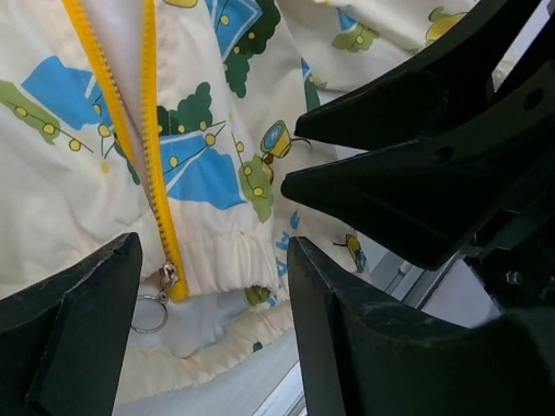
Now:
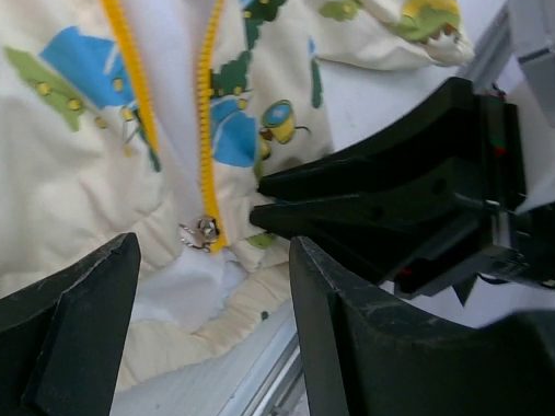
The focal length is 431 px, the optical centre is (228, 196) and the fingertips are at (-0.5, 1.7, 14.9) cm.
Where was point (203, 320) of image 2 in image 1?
[199, 344]
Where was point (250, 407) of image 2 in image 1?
out of view
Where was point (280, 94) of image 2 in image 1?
[276, 117]
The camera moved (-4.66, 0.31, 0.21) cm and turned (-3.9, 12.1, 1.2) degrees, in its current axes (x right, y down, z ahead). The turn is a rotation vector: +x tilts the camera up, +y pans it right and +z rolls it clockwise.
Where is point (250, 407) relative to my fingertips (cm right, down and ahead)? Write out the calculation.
Same point in image 1: out of view, so can't triangulate
Depth ≈ 26.9 cm
Right of the camera = (x - centre x) · depth / focal length = (250 - 228) · 26.9 / 431 = 1.4 cm
Down from the camera = (y - centre y) · depth / focal length = (407 - 196) · 26.9 / 431 = 13.2 cm
From the fingertips = (right, down, depth) - fingertips = (1.4, 13.2, 26.9) - (-0.5, 1.7, 14.9) = (1.9, 11.5, 12.0) cm
Between the fingers? no
